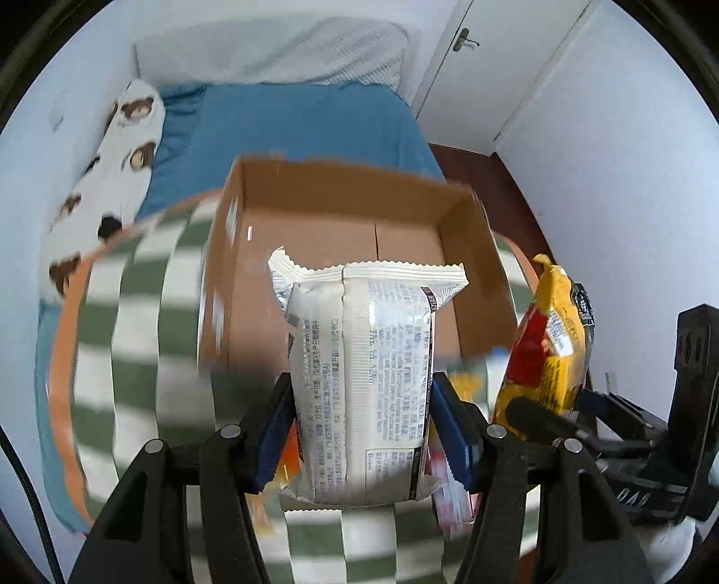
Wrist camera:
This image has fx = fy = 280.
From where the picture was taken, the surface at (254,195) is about 328 millimeters away.
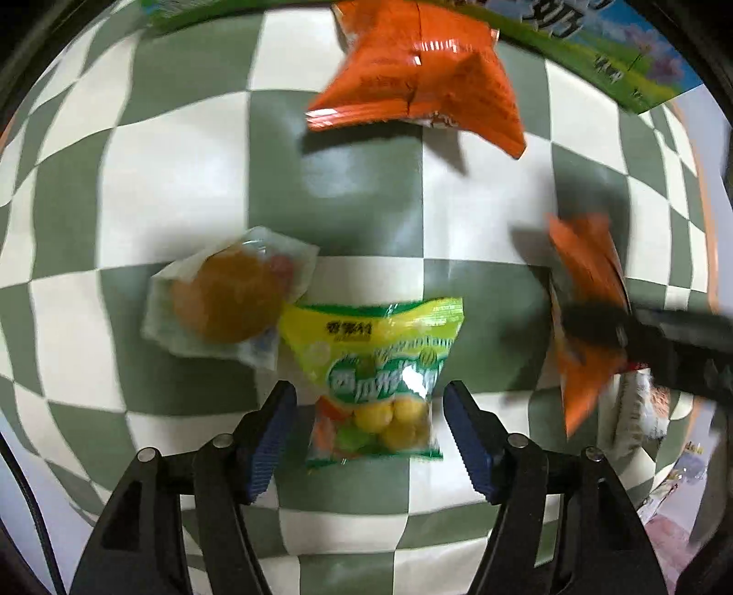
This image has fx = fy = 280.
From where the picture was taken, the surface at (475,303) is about 144 millimeters away.
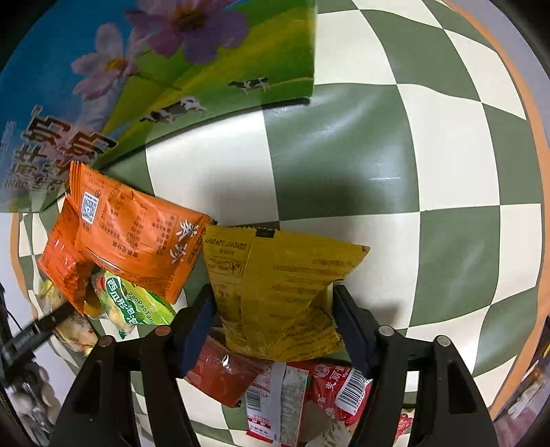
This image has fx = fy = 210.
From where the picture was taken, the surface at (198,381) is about 141 millimeters away.
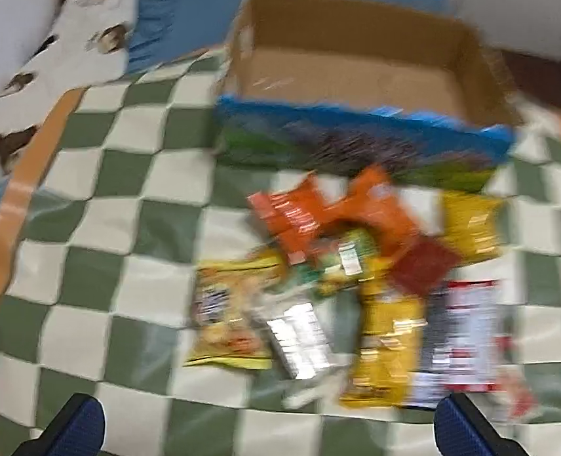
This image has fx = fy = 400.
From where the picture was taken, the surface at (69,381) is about 346 millimeters away.
